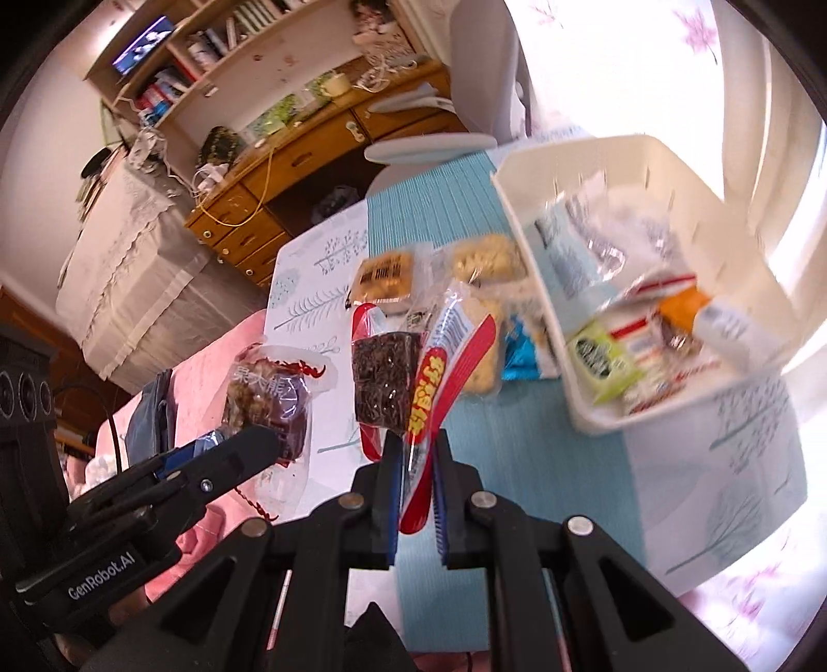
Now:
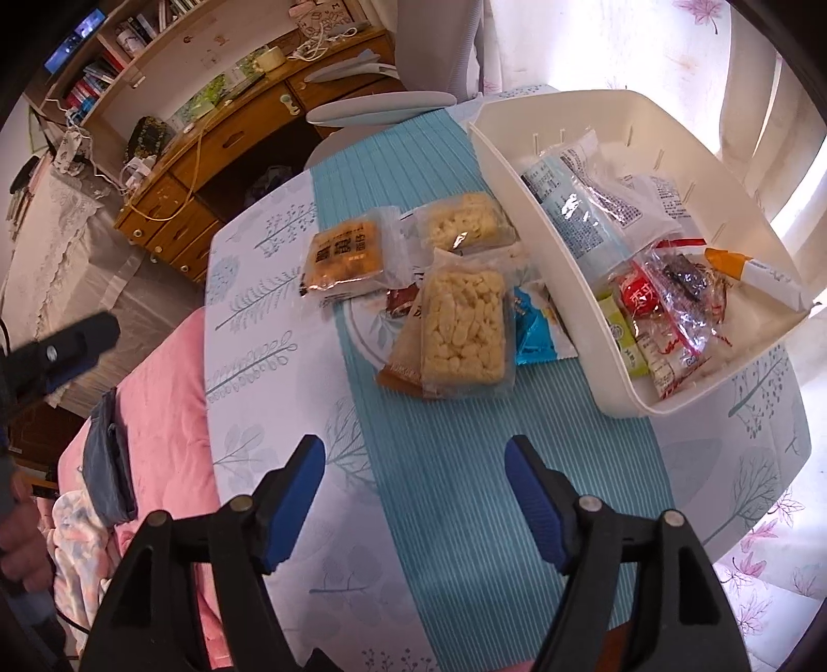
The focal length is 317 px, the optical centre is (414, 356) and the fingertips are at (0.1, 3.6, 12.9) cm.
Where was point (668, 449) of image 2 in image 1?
[640, 471]
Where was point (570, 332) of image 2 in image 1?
[556, 357]
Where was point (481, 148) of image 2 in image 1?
[500, 196]
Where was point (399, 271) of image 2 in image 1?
[423, 297]
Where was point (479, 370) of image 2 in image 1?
[471, 381]
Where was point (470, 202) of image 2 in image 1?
[489, 242]
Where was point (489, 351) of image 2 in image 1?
[481, 367]
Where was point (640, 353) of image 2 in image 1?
[615, 380]
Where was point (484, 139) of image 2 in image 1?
[500, 190]
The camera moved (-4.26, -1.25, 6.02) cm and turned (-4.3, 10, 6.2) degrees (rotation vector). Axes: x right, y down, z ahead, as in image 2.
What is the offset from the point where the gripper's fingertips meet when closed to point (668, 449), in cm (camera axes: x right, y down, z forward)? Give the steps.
In image 1: (640, 471)
Lens distortion: too large to triangulate
Depth ~ 18.8 cm
Right of the camera ~ 20.7 cm
Down from the camera ~ 7.6 cm
From the fingertips = (right, down, depth) - fingertips = (20.7, 7.6, 18.8) - (0.1, 3.6, 12.9) = (20.6, 4.0, 5.9) cm
Between the fingers? no
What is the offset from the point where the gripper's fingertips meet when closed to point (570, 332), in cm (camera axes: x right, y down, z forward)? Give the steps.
In image 1: (556, 357)
Lens distortion: small
With the camera's turn undone = (556, 357) rotated by (4.3, -10, -6.2) degrees = (492, 322)
Shift in x = 492 - 570 = -78 px
Pixels from centre = 492 - 414 = 78 px
Depth = (focal length * move right - pixels from centre * move ahead) / shift = (317 * (-4.26) - 78 * 6.02) / (-78) = (-1350.42 - 469.56) / (-78) = -1819.98 / (-78) = 23.3 cm
Right of the camera ~ 12.6 cm
Down from the camera ~ -1.9 cm
From the fingertips = (right, down, depth) - fingertips = (12.6, -1.9, 23.3) - (0.1, 3.6, 12.9) = (12.5, -5.5, 10.4) cm
Between the fingers? no
